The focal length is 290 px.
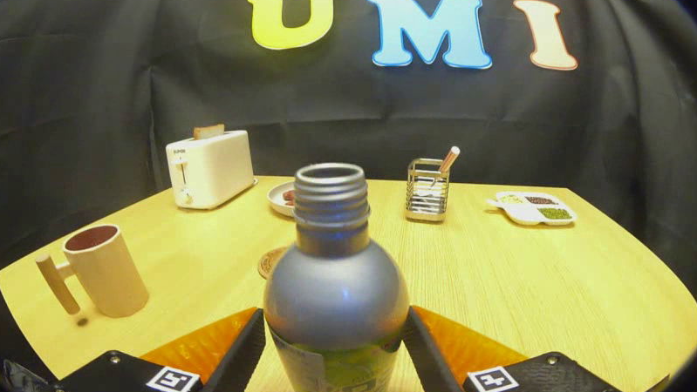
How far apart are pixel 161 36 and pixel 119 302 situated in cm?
128.6

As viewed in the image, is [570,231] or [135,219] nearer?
[570,231]

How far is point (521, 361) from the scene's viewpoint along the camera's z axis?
69mm

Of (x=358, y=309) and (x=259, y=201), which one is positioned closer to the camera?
(x=358, y=309)

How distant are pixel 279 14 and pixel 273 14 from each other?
0.080 ft

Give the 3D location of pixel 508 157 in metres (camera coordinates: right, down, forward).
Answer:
(0.424, -0.119, 0.668)

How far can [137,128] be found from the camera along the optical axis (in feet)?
3.04

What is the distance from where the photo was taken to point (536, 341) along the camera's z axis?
7.43 inches

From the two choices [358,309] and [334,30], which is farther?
[334,30]

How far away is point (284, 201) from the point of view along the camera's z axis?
1.885 ft

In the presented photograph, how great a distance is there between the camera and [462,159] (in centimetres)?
71.0

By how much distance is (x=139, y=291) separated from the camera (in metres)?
0.24

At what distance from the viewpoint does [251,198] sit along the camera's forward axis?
2.115 feet

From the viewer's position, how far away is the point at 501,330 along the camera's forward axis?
215 millimetres

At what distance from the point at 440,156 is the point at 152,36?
135.3 cm

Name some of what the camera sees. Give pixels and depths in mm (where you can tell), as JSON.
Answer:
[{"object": "beige cup", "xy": [106, 272], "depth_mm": 205}, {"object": "white toaster", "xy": [209, 167], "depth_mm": 558}, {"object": "round brown coaster", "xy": [271, 260]}, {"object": "wire utensil holder", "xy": [427, 189]}, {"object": "white sectioned dish", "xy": [532, 208], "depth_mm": 439}, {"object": "small plate", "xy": [277, 199]}]

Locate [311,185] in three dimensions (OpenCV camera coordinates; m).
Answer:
(-0.012, -0.004, 0.096)

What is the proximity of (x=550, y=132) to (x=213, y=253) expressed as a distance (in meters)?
0.83
